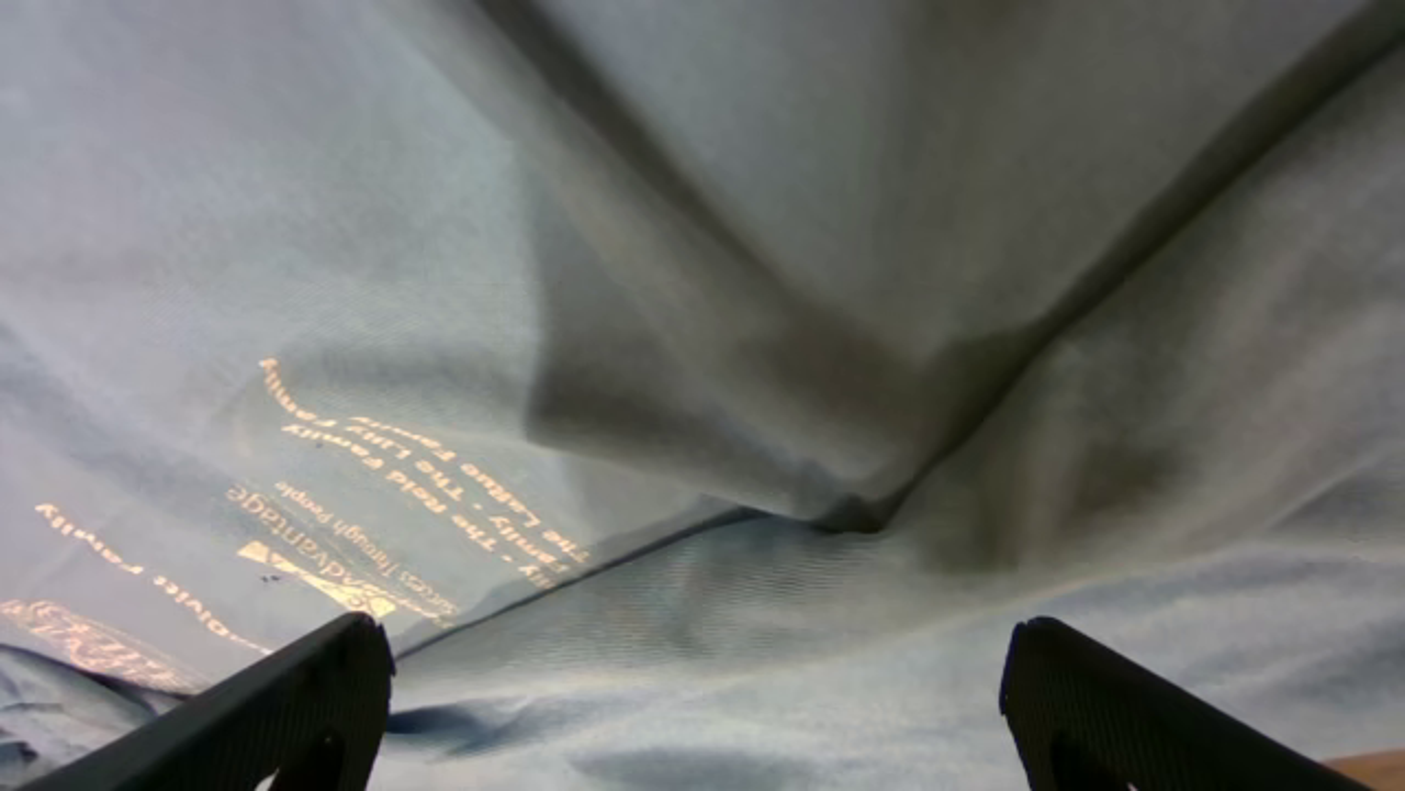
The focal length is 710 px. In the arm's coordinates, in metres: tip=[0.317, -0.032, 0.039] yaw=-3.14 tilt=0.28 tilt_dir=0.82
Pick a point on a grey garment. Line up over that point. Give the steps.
Grey garment: pixel (925, 271)
Going straight down, the gripper lands at: (744, 442)
Gap right in the picture ≈ 0.026 m
Gap up in the picture ≈ 0.036 m
Picture right, in the arm's axes = (cos(yaw), sin(yaw)) = (cos(-3.14), sin(-3.14)) = (-1.000, -0.002)
Picture up, in the arm's axes = (-sin(yaw), cos(yaw)) = (0.002, -1.000)
Move = gap right × picture right + gap up × picture up = 0.026 × (-1.000, -0.002) + 0.036 × (0.002, -1.000) = (-0.026, -0.036) m
Target = tip + move = (0.317, -0.032) + (-0.026, -0.036) = (0.291, -0.068) m
Distance to move = √((-0.026)² + (-0.036)²) = 0.044 m
Lined up already (within 0.02 m)? 0.044 ≥ 0.02, so no
